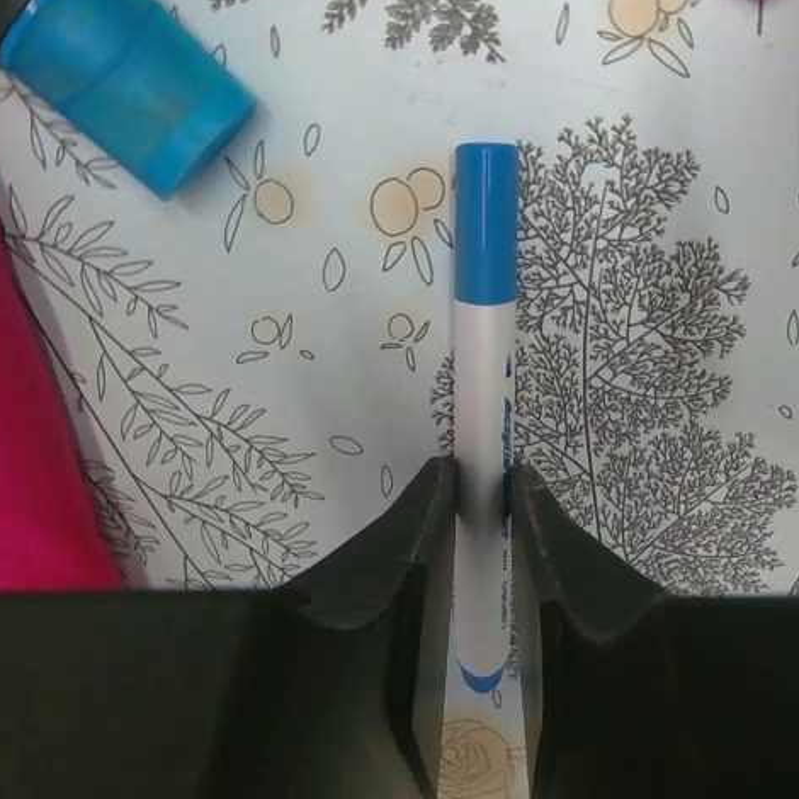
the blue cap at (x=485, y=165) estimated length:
3 centimetres
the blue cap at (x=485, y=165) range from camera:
12 centimetres
